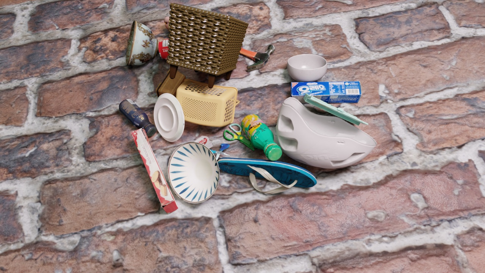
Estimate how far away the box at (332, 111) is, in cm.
105.7
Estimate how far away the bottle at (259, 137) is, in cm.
103.2
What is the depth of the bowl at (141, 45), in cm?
126.9
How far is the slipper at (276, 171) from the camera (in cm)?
99.8
